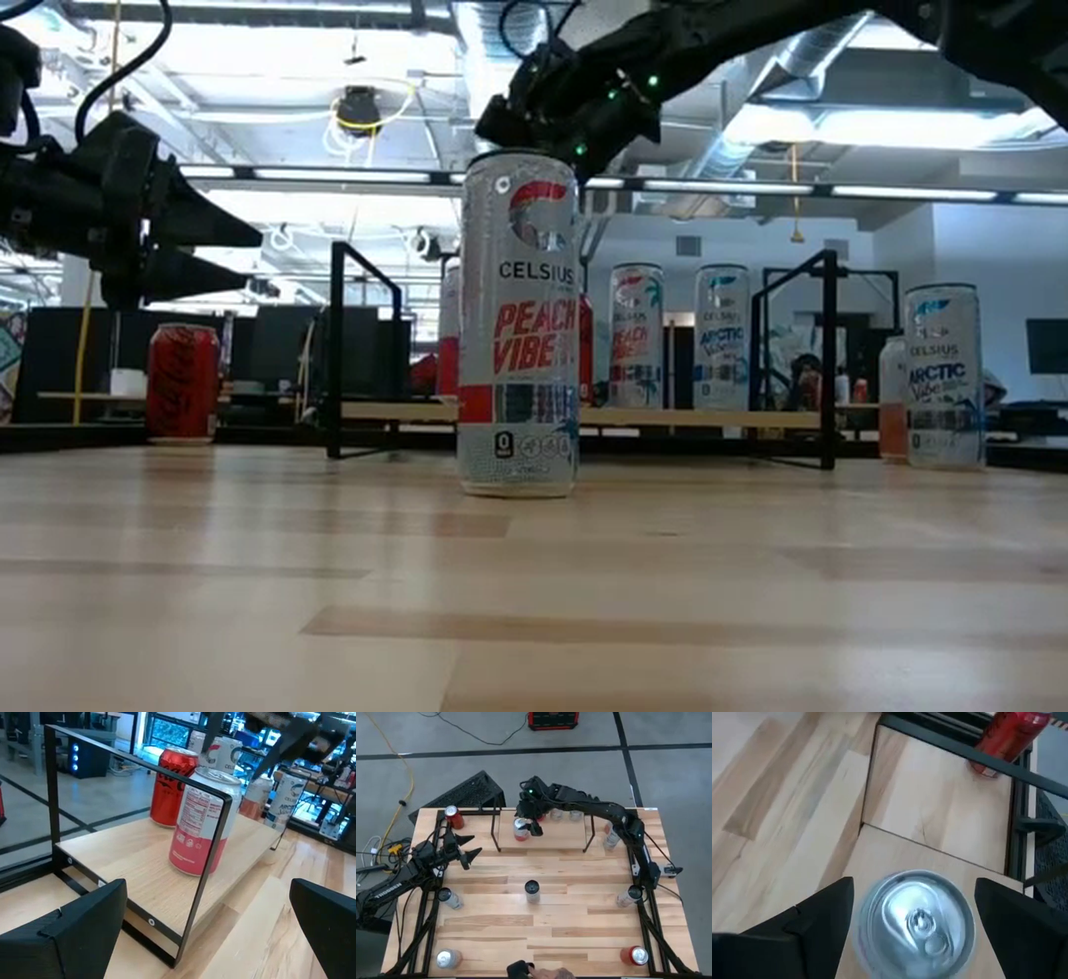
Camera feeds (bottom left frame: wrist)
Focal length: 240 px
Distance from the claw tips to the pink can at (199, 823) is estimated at 181 mm.
